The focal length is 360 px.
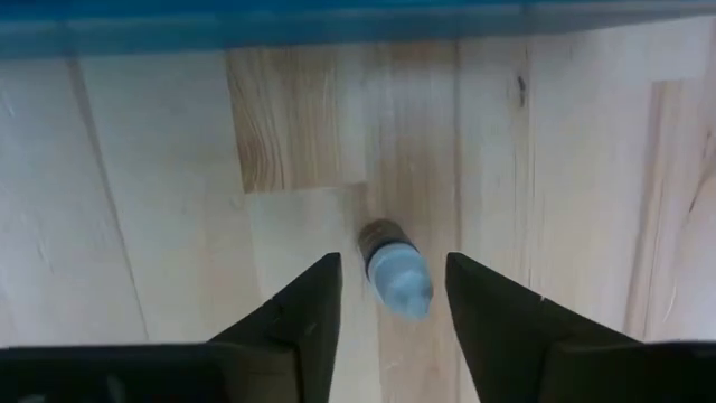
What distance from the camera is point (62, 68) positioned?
112 mm

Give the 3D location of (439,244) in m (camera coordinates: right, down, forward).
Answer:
(0.031, 0.016, 0.142)

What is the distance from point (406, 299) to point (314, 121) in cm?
6.6

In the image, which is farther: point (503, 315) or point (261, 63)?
point (261, 63)

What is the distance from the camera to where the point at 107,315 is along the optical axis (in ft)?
0.436

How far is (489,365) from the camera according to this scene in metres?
0.079

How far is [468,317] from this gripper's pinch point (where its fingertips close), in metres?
0.027

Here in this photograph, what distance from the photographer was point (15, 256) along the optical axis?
0.124 meters

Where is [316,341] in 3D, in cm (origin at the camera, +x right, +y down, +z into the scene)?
(-0.8, 2.7, 7.2)

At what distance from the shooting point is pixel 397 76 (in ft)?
0.408

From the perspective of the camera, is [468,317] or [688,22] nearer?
[468,317]

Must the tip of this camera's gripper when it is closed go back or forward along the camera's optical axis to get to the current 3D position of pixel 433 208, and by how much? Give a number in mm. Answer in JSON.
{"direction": "forward", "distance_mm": 29}

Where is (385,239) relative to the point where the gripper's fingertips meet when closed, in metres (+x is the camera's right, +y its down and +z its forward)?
(-0.001, -0.006, 0.023)

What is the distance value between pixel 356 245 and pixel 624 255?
4.60 inches

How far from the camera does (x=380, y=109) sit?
0.126m

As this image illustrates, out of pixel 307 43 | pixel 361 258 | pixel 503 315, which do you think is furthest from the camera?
pixel 361 258

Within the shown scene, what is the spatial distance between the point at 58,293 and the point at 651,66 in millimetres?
233

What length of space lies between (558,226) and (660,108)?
2.33 inches

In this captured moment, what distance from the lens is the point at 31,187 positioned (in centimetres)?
11.9

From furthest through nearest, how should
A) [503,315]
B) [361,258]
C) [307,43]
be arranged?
[361,258] > [307,43] > [503,315]

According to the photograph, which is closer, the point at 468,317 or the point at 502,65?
the point at 468,317

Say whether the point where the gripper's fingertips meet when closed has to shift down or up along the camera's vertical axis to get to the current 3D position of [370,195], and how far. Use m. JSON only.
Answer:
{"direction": "up", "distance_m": 0.021}

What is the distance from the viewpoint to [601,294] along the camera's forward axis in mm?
158

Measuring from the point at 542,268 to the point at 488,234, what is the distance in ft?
0.098

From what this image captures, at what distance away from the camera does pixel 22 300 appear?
0.128m

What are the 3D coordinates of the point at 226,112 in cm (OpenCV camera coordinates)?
(-4.4, -3.0, 12.1)

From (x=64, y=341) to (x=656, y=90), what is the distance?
0.794 ft
